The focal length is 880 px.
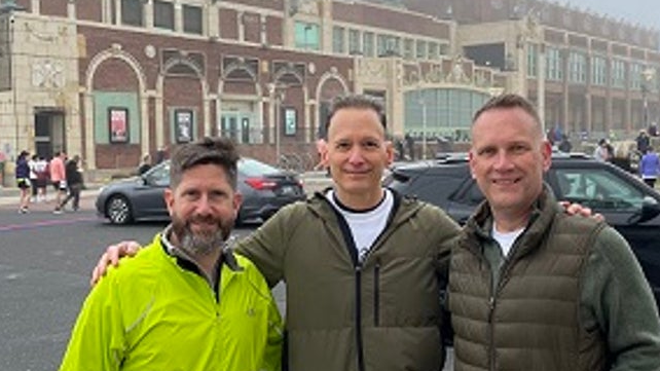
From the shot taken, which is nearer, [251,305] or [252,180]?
[251,305]

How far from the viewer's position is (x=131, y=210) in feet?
64.5

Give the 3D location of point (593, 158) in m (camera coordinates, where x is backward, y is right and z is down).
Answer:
(-8.89, 2.68, -0.27)

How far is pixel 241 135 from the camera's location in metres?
52.0

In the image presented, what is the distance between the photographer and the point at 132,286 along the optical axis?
103 inches

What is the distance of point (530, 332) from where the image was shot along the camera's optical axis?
8.18ft

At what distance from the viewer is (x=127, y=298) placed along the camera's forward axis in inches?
102

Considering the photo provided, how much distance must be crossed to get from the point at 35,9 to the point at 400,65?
28.9 meters

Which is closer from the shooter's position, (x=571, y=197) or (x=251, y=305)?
(x=251, y=305)

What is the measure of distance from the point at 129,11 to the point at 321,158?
166 ft

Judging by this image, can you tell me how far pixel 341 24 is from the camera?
241 feet

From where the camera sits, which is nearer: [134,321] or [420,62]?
[134,321]

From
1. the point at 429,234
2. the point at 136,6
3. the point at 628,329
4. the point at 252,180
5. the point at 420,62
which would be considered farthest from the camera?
the point at 420,62

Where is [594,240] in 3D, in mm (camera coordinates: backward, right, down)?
(-2503, 759, 159)

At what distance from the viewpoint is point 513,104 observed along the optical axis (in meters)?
2.66

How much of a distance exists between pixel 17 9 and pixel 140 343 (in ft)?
135

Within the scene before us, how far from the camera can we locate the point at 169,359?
8.60 feet

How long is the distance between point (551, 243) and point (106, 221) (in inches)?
765

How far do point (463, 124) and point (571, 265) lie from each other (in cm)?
7306

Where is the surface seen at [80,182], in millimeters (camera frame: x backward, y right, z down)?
(-26039, -7254, -82)

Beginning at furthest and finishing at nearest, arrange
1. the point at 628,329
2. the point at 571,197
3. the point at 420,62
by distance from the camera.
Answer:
the point at 420,62, the point at 571,197, the point at 628,329

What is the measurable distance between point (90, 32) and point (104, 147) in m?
5.66

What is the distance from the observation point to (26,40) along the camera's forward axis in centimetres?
4073
